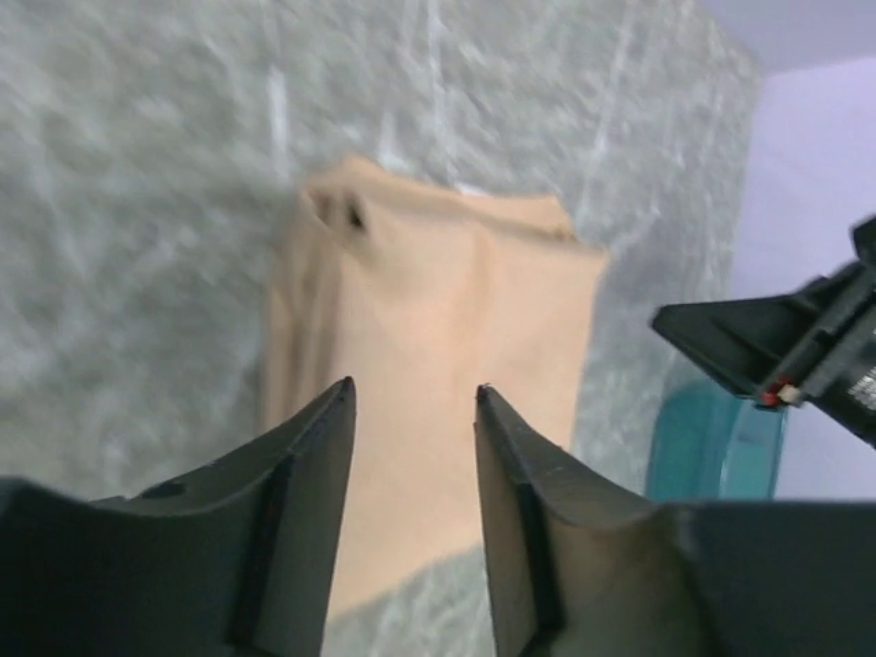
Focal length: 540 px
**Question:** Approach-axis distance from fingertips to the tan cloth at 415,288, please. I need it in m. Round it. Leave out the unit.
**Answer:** 0.11

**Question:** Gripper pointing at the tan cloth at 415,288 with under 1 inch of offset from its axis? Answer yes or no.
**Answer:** no

